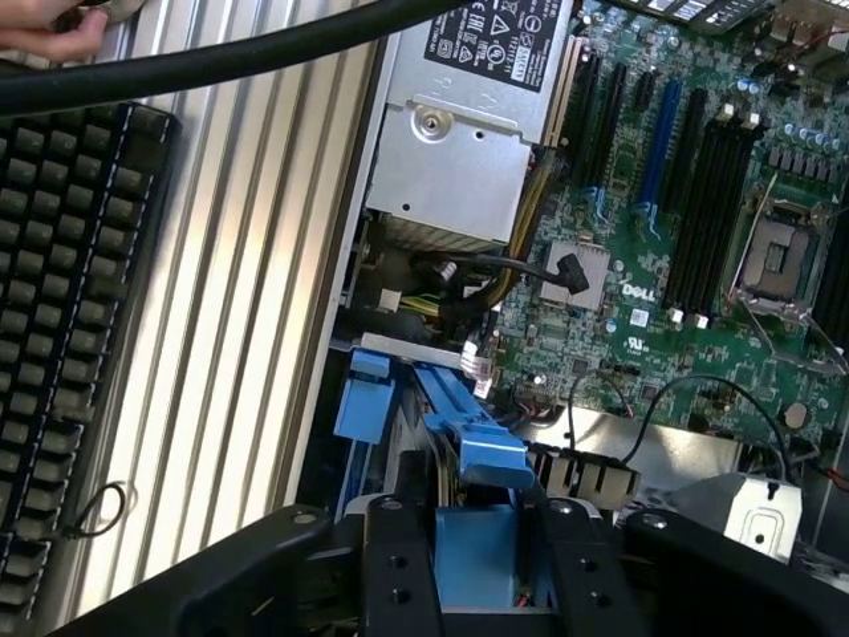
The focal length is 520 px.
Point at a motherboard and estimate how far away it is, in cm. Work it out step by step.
Location: (685, 185)
Edge pixels: (667, 381), (716, 37)
Size in pixels = √((716 − 667)² + (381 − 37)²) = 347 px
Actual size ≈ 25.8 cm
Distance = focal length × actual size ÷ size in pixels = 520 × 25.8 ÷ 347 = 38.7 cm
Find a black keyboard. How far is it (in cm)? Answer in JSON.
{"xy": [84, 173], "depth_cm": 32.4}
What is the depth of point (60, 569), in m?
0.36
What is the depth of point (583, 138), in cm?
36.7
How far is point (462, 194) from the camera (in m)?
0.22
